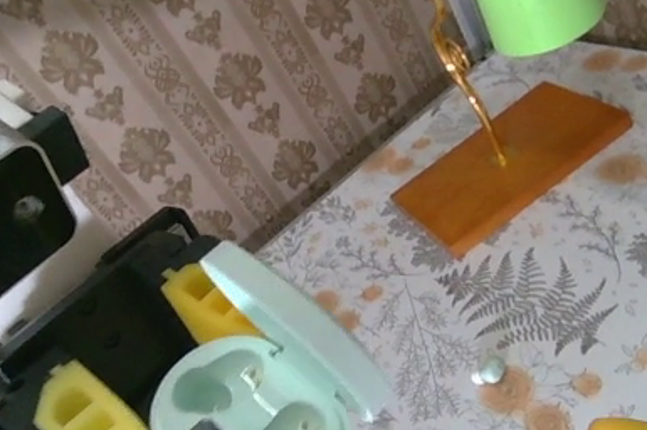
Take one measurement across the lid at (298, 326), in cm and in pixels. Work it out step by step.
Actual span ≈ 5.3 cm
Edge pixels: (211, 251), (385, 402)
Span in the image = √((385 − 211)² + (402 − 251)²) = 230 px
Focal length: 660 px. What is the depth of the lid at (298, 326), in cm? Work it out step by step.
Depth = focal length × actual span / span in the image = 660 × 5.3 / 230 = 15.2 cm
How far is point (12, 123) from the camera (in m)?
0.201
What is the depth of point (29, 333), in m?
0.204
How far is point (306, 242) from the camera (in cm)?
75.2
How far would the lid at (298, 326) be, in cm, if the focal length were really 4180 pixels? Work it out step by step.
Depth = focal length × actual span / span in the image = 4180 × 5.3 / 230 = 96.3 cm
